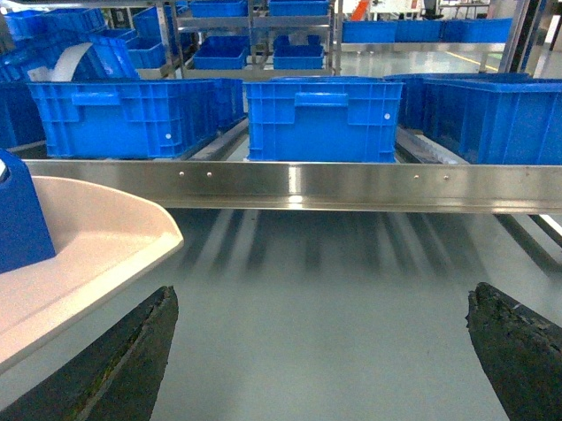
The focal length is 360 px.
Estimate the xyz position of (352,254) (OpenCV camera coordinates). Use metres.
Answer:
(0.216, 0.133, 1.066)

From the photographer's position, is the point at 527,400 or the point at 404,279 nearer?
the point at 527,400

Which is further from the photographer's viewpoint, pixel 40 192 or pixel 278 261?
pixel 278 261

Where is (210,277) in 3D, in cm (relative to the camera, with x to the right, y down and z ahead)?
(-19.9, 18.9, 100.0)

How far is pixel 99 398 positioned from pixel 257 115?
0.717 meters

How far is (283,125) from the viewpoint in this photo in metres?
0.744

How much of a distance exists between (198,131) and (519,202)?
30.68 inches

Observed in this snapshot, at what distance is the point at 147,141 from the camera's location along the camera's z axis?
81.3 cm

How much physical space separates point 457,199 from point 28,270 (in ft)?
2.336

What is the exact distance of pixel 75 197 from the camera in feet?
1.022

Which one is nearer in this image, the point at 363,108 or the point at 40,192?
the point at 40,192

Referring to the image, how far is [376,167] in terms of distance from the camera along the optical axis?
696 mm

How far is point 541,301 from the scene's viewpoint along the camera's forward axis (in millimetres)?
877

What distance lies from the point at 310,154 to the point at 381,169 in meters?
0.156

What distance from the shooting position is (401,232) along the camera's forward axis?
1.162m

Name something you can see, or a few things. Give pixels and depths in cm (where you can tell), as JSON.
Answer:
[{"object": "blue crate", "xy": [320, 118], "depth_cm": 72.9}, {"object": "shelf rail", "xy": [298, 185]}]

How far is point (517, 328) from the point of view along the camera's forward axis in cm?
8.0

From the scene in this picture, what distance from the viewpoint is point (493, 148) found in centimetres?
70.5
